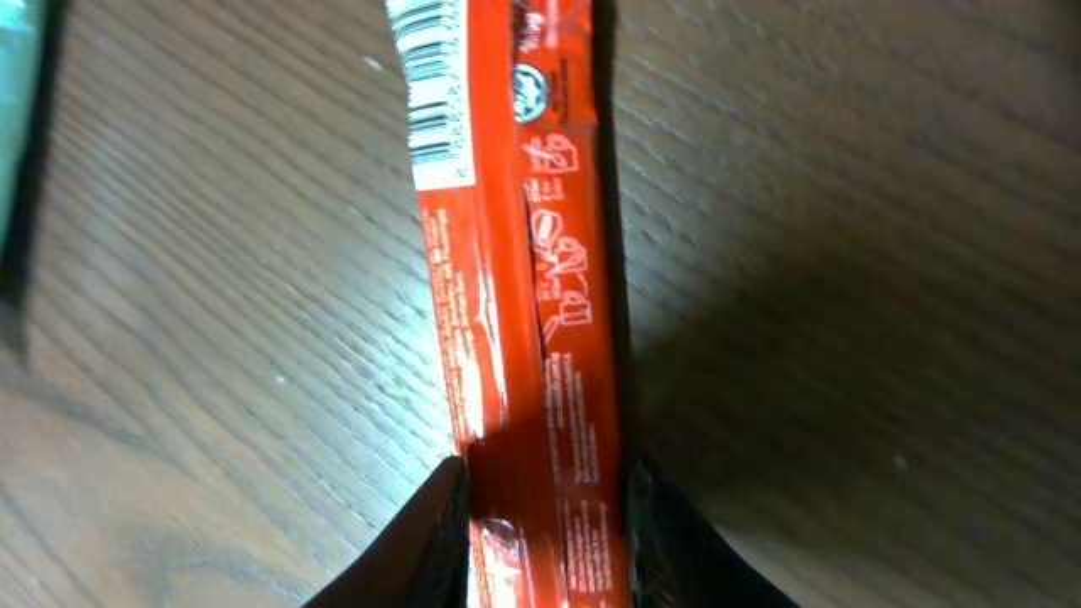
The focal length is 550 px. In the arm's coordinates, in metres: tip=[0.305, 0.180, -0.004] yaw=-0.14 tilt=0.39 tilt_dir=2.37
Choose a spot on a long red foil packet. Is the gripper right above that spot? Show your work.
Long red foil packet: pixel (526, 304)
Going straight down, the gripper lands at: (534, 502)
Error right in the image ≈ 0.002 m
Error up in the image ≈ 0.037 m
Image right, in the arm's axes = (cos(yaw), sin(yaw)) = (cos(-0.14), sin(-0.14)) = (0.990, -0.140)
Image up, in the arm's axes = (-sin(yaw), cos(yaw)) = (0.140, 0.990)
Move = error right × image right + error up × image up = 0.002 × (0.990, -0.140) + 0.037 × (0.140, 0.990) = (0.007, 0.036) m
New position = tip + move = (0.305, 0.180) + (0.007, 0.036) = (0.312, 0.216) m
Distance to move = √(0.007² + 0.036²) = 0.037 m
Lined up (within 0.02 m)? 0.037 ≥ 0.02, so no
